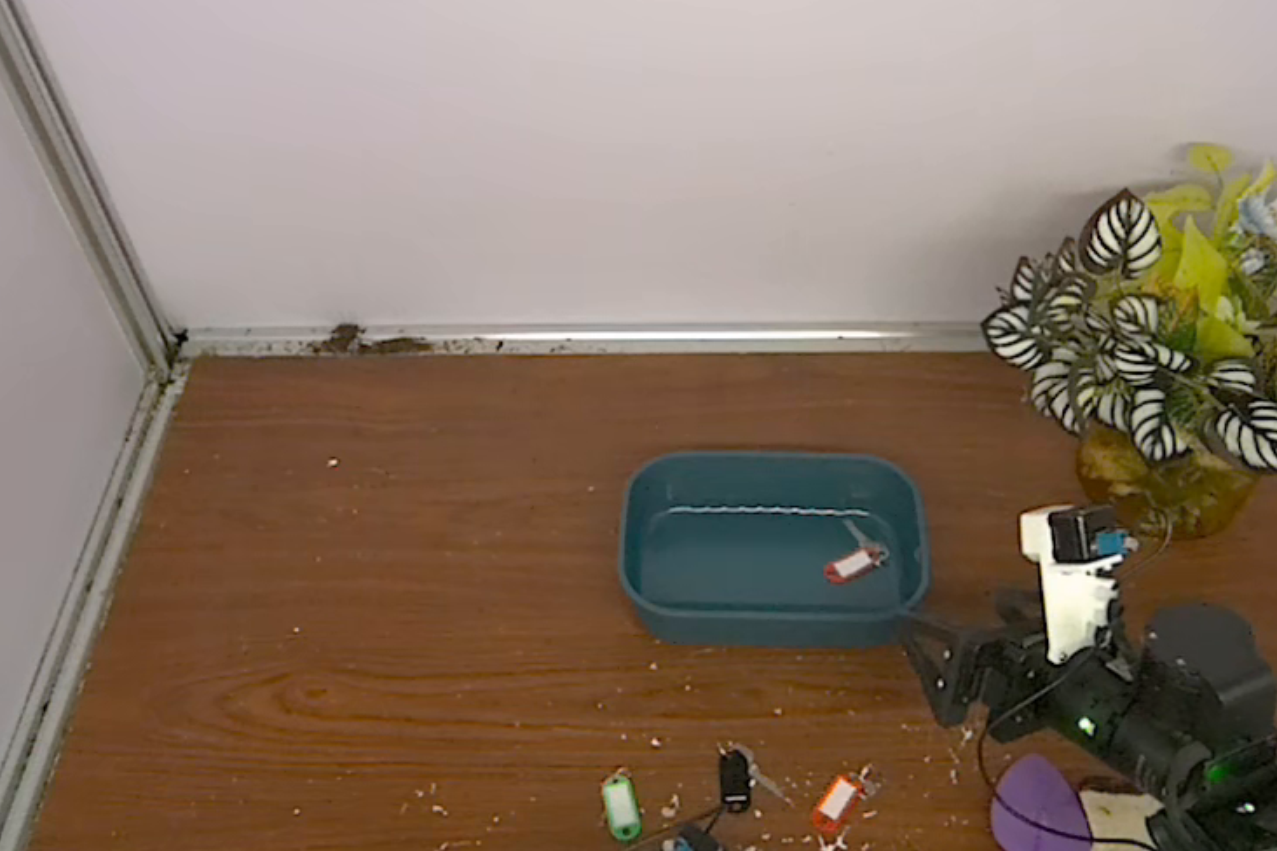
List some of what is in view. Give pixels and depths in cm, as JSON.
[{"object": "potted plant in yellow vase", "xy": [1167, 335], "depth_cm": 91.0}, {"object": "purple trowel with pink handle", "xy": [1044, 815], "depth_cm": 90.8}]
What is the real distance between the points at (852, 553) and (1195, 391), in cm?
30.9
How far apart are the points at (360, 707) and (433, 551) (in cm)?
15.8
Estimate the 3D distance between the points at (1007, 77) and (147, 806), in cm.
88.0
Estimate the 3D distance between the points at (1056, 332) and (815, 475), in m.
0.228
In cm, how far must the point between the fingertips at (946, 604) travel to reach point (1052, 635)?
10.3
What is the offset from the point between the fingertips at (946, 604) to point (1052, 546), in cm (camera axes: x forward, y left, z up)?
-9.2, -4.5, 4.6
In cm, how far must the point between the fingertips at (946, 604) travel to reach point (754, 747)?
20.7
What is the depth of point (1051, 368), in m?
0.962
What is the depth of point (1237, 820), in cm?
65.7
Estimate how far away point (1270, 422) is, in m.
0.860
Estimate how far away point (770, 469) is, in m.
1.048
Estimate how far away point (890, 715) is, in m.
0.986
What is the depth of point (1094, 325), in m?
0.931
